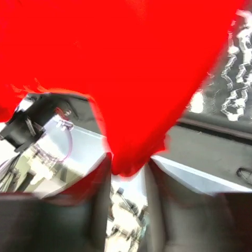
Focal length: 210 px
<question>Compare the depth of point column 20, row 190 and point column 132, row 182; which is closer to the camera?</question>
<answer>Point column 132, row 182</answer>
<question>What's the camera depth reading for point column 244, row 178?</question>
<answer>Around 34.6cm</answer>
<question>For this image, is the camera closer to point column 200, row 123 or not, when compared with point column 111, row 158? (Y/N)</question>
<answer>N</answer>
